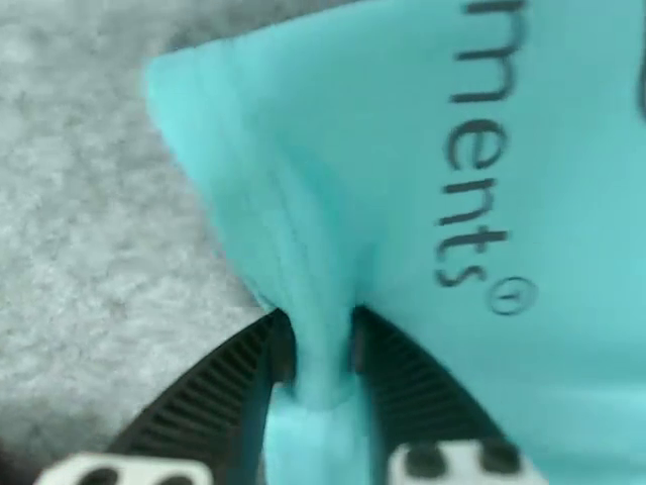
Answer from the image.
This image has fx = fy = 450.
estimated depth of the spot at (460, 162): 10.3 centimeters
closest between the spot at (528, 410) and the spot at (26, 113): The spot at (26, 113)
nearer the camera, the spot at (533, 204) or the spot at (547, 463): The spot at (533, 204)
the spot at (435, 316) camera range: 12.0 centimeters
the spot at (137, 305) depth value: 11.7 centimeters
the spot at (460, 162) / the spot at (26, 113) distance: 9.6 centimeters
